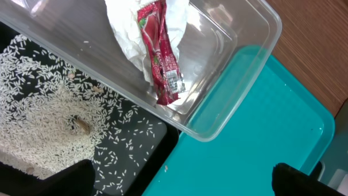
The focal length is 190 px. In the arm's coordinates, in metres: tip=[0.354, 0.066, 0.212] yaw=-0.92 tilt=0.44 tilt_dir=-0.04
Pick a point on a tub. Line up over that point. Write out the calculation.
Tub: pixel (241, 51)
Going straight down, the gripper lands at: (145, 109)
Gap right in the image ≈ 0.160 m
Gap up in the image ≈ 0.096 m
Image right, in the arm's axes = (cos(yaw), sin(yaw)) = (cos(-0.92), sin(-0.92)) = (0.606, -0.796)
Image up, in the arm's axes = (-sin(yaw), cos(yaw)) = (0.796, 0.606)
Move = gap right × image right + gap up × image up = 0.160 × (0.606, -0.796) + 0.096 × (0.796, 0.606) = (0.173, -0.069) m
New position = tip + move = (0.354, 0.066) + (0.173, -0.069) = (0.527, -0.003) m
Distance to move = √(0.173² + (-0.069)²) = 0.186 m
Lined up to begin with (within 0.02 m)? 0.186 ≥ 0.02, so no
